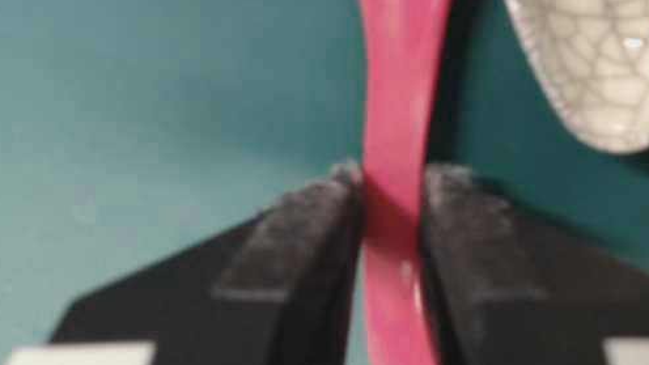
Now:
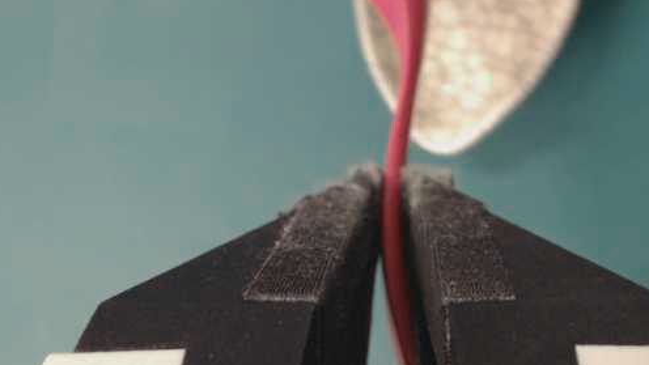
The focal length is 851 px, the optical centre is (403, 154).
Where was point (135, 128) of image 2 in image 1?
[89, 50]
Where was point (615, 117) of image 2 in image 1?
out of view
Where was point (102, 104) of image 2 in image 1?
[36, 5]
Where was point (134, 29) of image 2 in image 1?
out of view
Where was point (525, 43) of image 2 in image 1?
out of view
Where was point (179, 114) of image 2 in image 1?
[163, 34]
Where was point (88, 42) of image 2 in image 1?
out of view
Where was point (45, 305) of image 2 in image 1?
out of view
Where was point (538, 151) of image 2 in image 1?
out of view
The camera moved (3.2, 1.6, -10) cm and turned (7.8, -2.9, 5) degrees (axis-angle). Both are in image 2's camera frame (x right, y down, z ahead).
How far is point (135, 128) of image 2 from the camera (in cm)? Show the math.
In image 1: (89, 50)
Lens distortion: small
Corrected for the turn = (89, 50) rotated by (-7.8, 2.9, -5) degrees = (136, 192)
Disparity in y = 192 - 128 = 64 px
Pixels from centre = 192 - 154 = 38 px
Depth = (focal length * move down - pixels from centre * move ahead) / disparity = (851 * 1.6 - 38 * (-10)) / 64 = (1361.6 - (-380)) / 64 = 1741.6 / 64 = 27.2 cm
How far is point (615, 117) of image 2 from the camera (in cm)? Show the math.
In image 1: out of view, so can't triangulate
Depth ~ 25.8 cm
